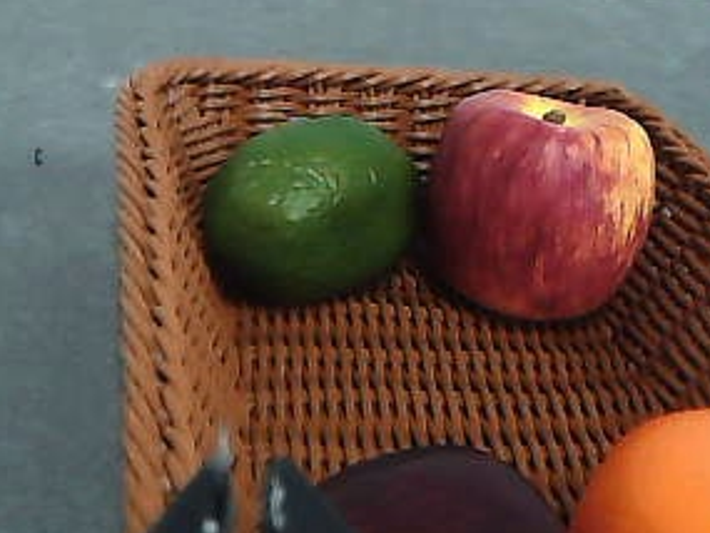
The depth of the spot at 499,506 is 22 cm.
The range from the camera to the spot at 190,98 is 40 cm.
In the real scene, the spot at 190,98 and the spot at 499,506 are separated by 22 cm, point to point.
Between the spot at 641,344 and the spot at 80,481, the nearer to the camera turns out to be the spot at 80,481.
